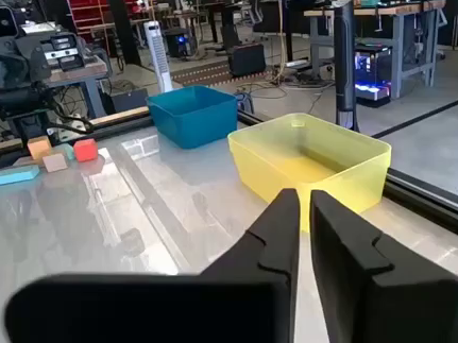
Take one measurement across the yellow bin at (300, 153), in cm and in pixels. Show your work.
Real size ≈ 17.4 cm
Edge pixels: (251, 187), (387, 144)
Apparent size = √((387 − 251)² + (187 − 144)²) = 143 px
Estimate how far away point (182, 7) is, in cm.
469.9
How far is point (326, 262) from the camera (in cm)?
8.5
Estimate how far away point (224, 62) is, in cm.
502.2
